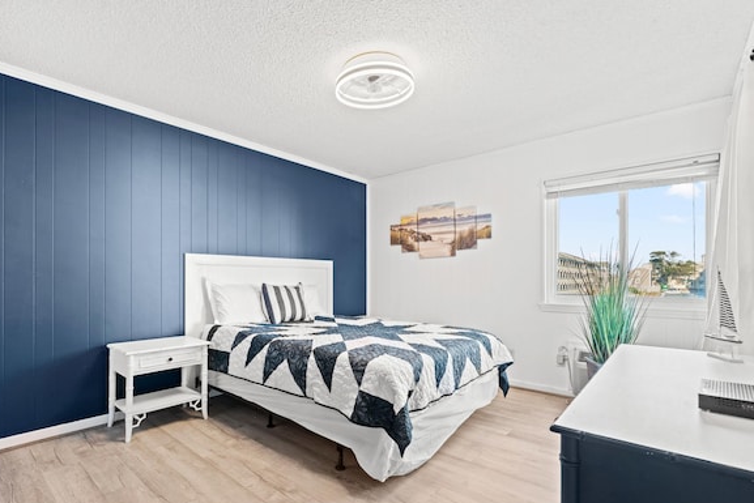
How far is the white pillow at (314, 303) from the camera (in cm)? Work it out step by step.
Edges: (310, 284), (317, 316)
Real size: about 34.5 cm
Size in the image = sqrt((317 - 310)^2 + (316 - 284)^2) = 33 px
Focal length: about 370 px
Distance = focal length * real size / size in the image = 370 * 34.5 / 33 = 386.8 cm
